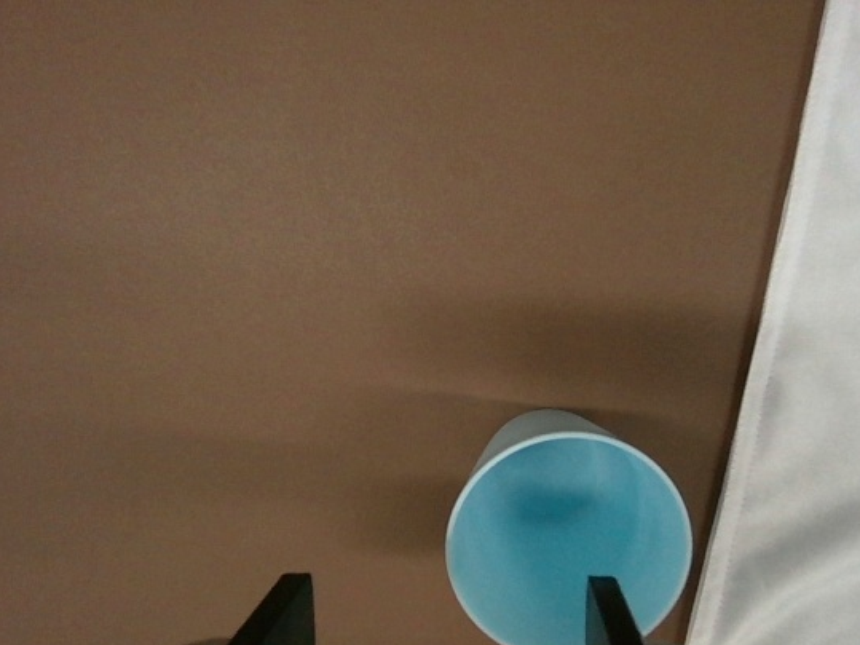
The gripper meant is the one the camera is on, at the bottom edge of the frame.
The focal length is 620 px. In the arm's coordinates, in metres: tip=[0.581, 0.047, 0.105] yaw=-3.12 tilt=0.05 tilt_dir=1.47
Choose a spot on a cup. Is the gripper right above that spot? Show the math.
Cup: pixel (562, 503)
Going straight down, the gripper lands at: (455, 567)
Gap right in the picture ~ 0.043 m
Gap up in the picture ~ -0.005 m (as if seen from straight overhead; perspective puts the point's pixel above the landing spot)
Picture right, in the arm's axes = (cos(yaw), sin(yaw)) = (cos(-3.12), sin(-3.12)) = (-1.000, -0.022)
Picture up, in the arm's axes = (-sin(yaw), cos(yaw)) = (0.022, -1.000)
Move = gap right * picture right + gap up * picture up = 0.043 * (-1.000, -0.022) + (-0.005) * (0.022, -1.000) = (-0.043, 0.004) m
Goal = tip + move = (0.581, 0.047) + (-0.043, 0.004) = (0.538, 0.051) m
Length of the move = sqrt((-0.043)**2 + 0.004**2) = 0.043 m
Lined up (within 0.02 m)? 0.043 >= 0.02, so no
